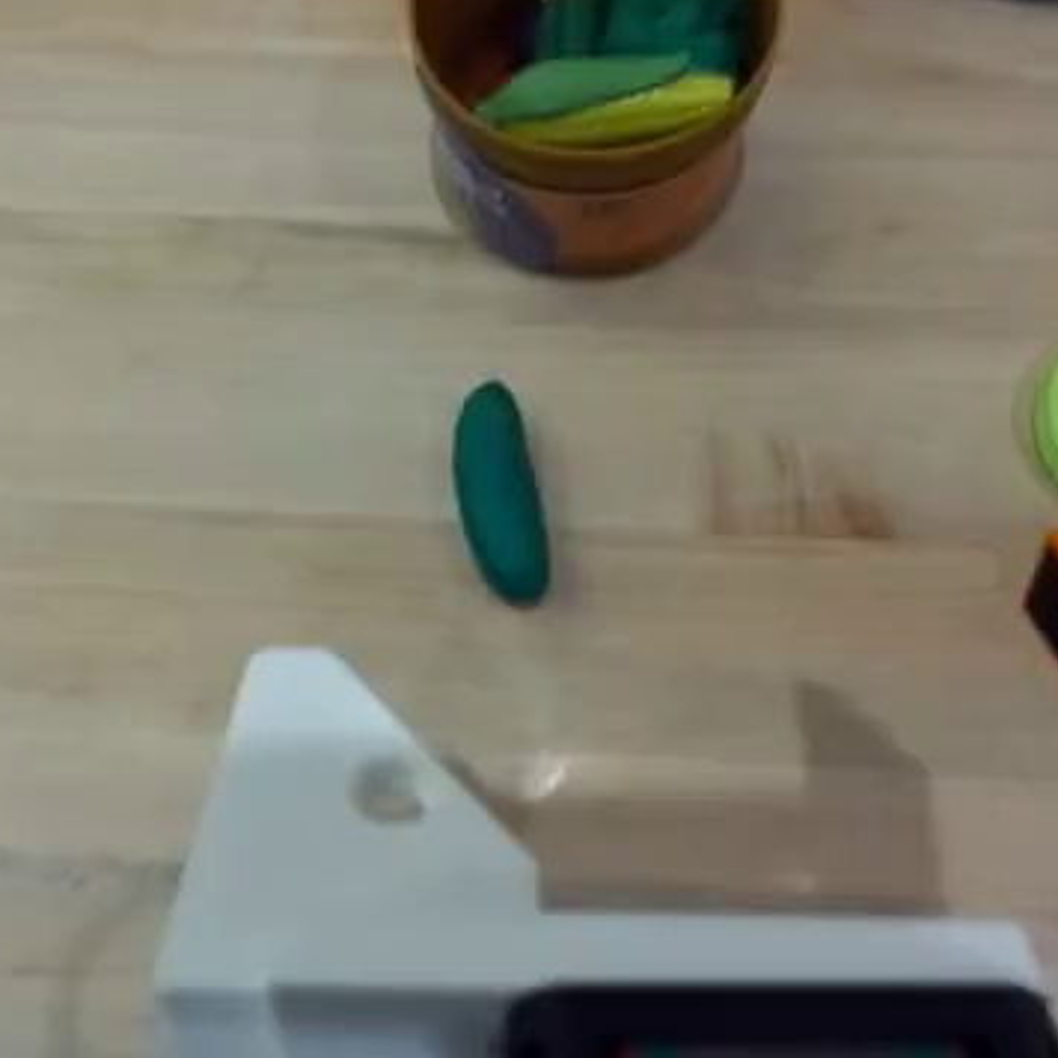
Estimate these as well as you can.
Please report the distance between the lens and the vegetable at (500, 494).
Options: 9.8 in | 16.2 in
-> 16.2 in
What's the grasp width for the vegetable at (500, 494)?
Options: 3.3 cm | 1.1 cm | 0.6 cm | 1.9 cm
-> 3.3 cm
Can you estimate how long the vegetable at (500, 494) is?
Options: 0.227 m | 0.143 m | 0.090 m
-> 0.090 m
